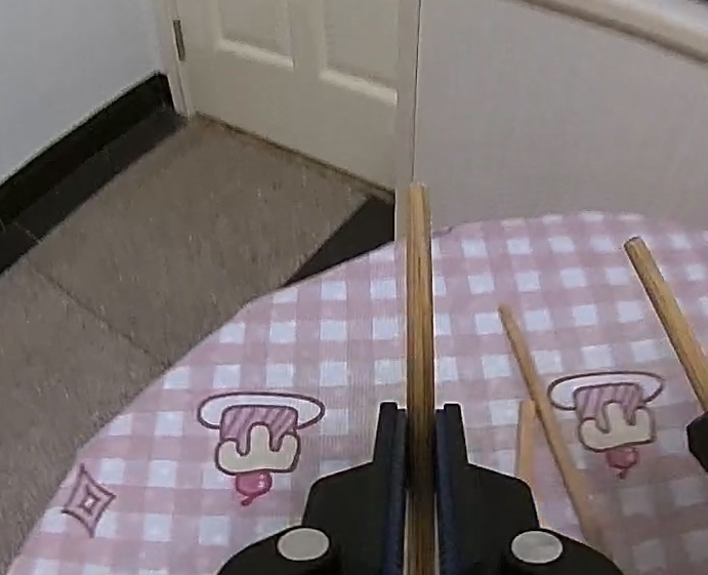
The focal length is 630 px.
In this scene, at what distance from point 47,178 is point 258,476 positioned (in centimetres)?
144.3

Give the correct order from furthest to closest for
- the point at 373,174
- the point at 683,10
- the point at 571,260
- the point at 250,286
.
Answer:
the point at 373,174, the point at 250,286, the point at 683,10, the point at 571,260

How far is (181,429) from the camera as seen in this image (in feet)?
0.864

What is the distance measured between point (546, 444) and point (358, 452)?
7.8cm

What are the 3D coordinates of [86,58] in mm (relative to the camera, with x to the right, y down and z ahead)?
(-674, -554, 1402)

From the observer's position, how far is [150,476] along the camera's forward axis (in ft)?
0.814

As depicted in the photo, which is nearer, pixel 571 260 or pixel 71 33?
pixel 571 260

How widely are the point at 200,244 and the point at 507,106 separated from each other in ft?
3.122

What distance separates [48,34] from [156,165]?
17.13 inches

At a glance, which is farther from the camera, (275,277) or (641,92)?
(275,277)

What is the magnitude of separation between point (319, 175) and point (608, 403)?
1.267 meters

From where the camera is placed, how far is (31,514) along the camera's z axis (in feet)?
3.084

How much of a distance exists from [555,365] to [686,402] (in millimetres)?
64

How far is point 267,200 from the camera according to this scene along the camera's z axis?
142.2 centimetres

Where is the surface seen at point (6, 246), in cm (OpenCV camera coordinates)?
(-83.7, -9.1, 135.8)

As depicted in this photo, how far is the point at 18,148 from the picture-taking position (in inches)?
53.35

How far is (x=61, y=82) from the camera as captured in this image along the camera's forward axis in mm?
1376

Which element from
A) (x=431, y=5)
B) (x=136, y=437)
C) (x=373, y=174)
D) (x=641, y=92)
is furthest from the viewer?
(x=373, y=174)

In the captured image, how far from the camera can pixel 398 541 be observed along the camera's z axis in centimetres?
8.4

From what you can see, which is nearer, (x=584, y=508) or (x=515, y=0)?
(x=584, y=508)

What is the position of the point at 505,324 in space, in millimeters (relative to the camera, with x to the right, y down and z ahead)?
(70, 17, 290)

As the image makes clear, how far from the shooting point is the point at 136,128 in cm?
161.7

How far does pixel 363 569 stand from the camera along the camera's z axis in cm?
8.0
